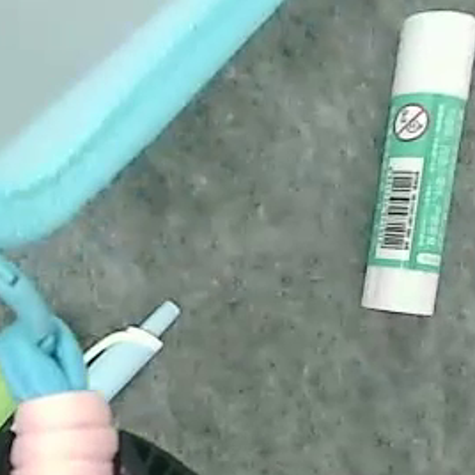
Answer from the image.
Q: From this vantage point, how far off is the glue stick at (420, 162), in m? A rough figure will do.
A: ~0.22 metres
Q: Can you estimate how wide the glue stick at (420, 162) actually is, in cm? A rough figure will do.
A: ~2 centimetres
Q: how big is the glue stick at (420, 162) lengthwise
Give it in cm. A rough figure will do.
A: ~8 centimetres
